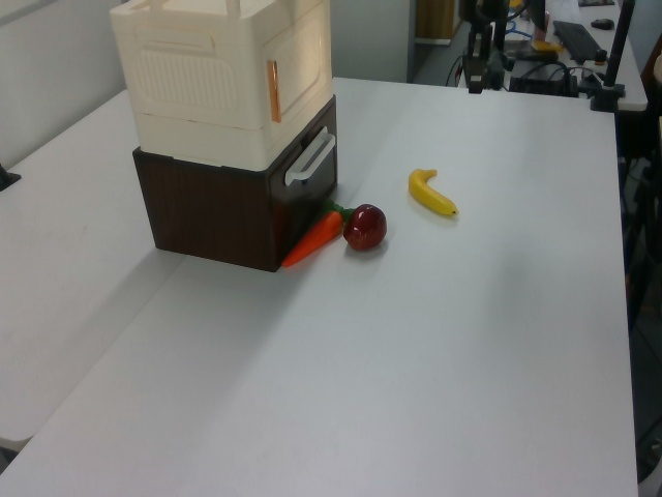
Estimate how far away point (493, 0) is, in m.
0.94
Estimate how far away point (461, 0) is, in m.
0.96
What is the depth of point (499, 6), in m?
0.95
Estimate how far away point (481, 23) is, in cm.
95.9
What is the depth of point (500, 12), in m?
0.95
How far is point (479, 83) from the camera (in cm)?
104.4
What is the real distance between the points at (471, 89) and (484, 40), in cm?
9.9
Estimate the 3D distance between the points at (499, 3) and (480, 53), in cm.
7.4
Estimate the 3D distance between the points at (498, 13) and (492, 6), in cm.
1.6
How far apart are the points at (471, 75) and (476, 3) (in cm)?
13.0
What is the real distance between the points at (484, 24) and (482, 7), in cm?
2.5
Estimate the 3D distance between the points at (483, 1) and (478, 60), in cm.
8.5
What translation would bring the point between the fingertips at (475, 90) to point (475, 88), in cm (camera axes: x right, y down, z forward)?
-0.4, 0.1, -1.7
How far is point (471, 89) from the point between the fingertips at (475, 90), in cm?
1.7
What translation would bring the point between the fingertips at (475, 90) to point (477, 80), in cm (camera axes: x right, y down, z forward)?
-0.3, -1.0, -2.8
